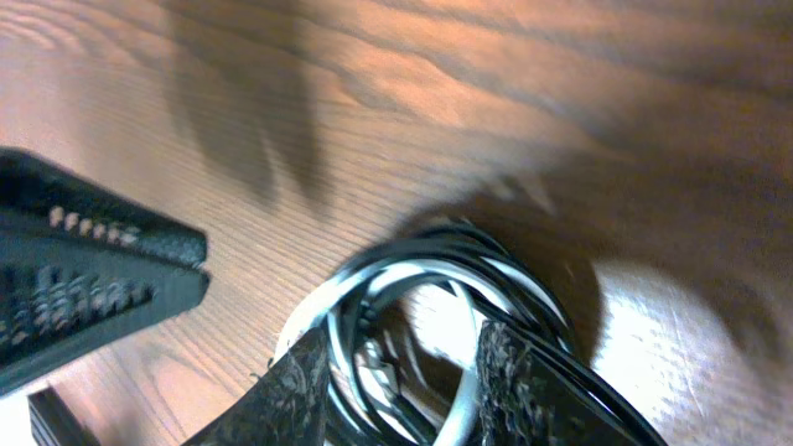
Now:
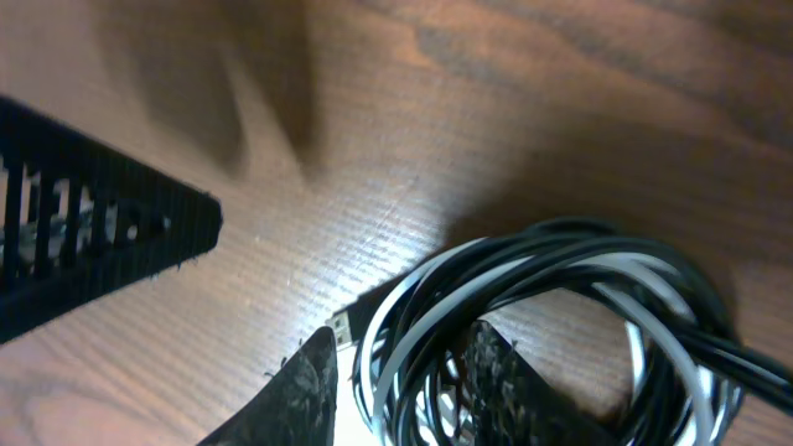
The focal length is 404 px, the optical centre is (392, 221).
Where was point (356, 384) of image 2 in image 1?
hidden
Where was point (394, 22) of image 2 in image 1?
[325, 70]
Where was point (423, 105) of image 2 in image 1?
[349, 134]
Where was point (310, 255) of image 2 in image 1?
[291, 257]
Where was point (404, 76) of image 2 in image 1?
[335, 111]
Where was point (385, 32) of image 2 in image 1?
[320, 78]
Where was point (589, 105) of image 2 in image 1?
[463, 123]
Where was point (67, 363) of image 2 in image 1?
[167, 337]
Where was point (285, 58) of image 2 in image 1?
[262, 106]
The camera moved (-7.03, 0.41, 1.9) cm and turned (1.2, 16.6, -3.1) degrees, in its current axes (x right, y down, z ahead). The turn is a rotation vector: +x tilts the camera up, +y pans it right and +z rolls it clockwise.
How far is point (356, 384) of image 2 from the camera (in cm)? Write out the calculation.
Match in image 1: hidden, so can't triangulate
Estimated depth ≈ 12.9 cm
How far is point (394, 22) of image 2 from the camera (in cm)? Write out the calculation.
Match in image 1: (325, 70)
Lens distortion: small
Corrected for the turn = (325, 70) rotated by (-1.2, -16.6, 3.1) degrees = (205, 59)
Parallax in x = 205 - 394 = -189 px
Pixels from centre = 205 - 392 = -187 px
Depth = (focal length × move right - pixels from centre × move ahead) / parallax = (404 × (-7.03) - (-187) × 1.9) / (-189) = (-2840.12 - (-355.3)) / (-189) = -2484.82 / (-189) = 13.1 cm
